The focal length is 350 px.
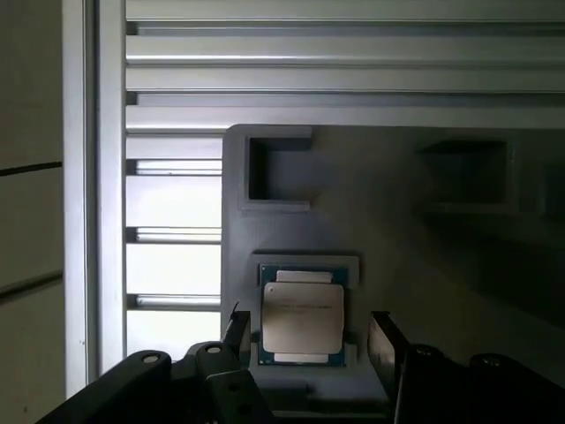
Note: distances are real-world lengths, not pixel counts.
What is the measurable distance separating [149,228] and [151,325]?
0.06 metres

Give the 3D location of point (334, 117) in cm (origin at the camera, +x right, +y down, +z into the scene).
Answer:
(2.9, -5.6, 19.8)

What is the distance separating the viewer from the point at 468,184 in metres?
0.19

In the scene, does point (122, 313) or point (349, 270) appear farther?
point (122, 313)

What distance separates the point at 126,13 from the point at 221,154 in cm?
9.8

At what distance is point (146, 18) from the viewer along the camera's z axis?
199 mm

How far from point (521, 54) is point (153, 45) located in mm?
210

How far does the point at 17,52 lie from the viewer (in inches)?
40.01

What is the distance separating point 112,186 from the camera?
0.664 feet

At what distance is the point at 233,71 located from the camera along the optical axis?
0.20 m

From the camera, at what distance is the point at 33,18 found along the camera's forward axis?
101.3 cm

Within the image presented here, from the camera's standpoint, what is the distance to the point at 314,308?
18.1 cm

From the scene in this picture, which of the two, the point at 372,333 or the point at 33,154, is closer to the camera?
the point at 372,333

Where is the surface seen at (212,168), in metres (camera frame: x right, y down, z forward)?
(-0.041, -0.028, 0.201)

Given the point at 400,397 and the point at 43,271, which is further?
the point at 43,271

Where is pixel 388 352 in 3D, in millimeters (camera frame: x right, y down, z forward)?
(37, 48, 122)

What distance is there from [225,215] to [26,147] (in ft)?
3.68

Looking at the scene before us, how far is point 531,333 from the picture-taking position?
19.6cm

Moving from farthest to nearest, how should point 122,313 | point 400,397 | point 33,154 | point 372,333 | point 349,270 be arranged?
point 33,154
point 122,313
point 349,270
point 372,333
point 400,397

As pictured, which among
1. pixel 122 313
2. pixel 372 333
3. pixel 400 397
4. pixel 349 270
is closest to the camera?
pixel 400 397

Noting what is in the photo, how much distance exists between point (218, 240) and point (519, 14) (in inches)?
8.40

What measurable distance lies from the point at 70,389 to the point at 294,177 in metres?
0.18

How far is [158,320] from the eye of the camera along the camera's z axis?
205 millimetres
